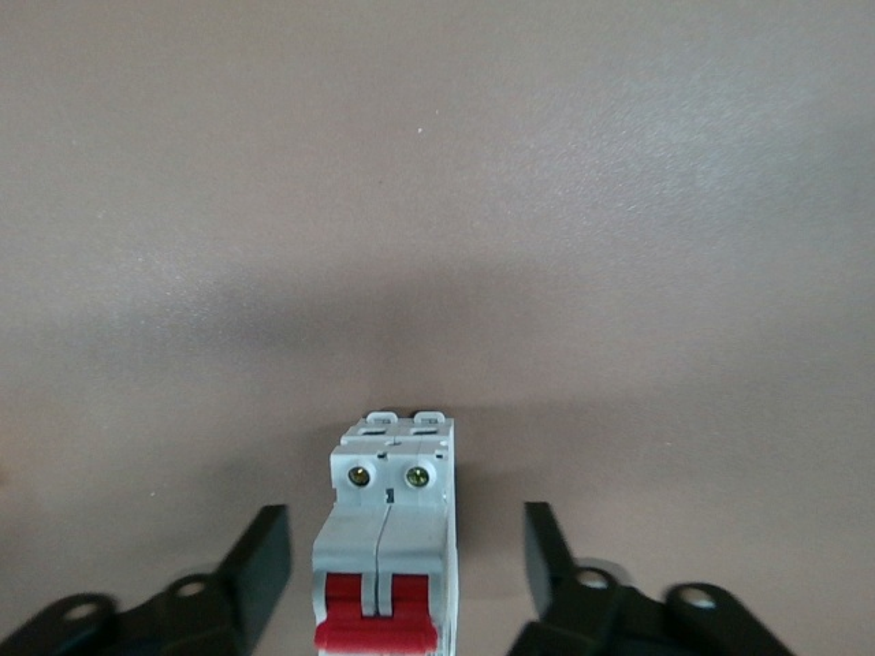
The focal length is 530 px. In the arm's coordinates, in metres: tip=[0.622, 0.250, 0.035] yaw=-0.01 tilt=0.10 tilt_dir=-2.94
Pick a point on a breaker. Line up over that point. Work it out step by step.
Breaker: at (391, 525)
Where the gripper would land: (405, 522)
Offset right in the picture ≈ -0.002 m
Offset up in the picture ≈ 0.006 m
Picture right, in the arm's axes = (cos(yaw), sin(yaw)) = (cos(-0.01), sin(-0.01)) = (1.000, -0.010)
Picture up, in the arm's axes = (-sin(yaw), cos(yaw)) = (0.010, 1.000)
Move = offset right * picture right + offset up * picture up = -0.002 * (1.000, -0.010) + 0.006 * (0.010, 1.000) = (-0.002, 0.006) m
Target = tip + move = (0.622, 0.250) + (-0.002, 0.006) = (0.620, 0.256) m
Length of the move = sqrt((-0.002)^2 + 0.006^2) = 0.006 m
Lined up before moving (within 0.02 m)? 0.006 < 0.02, so yes
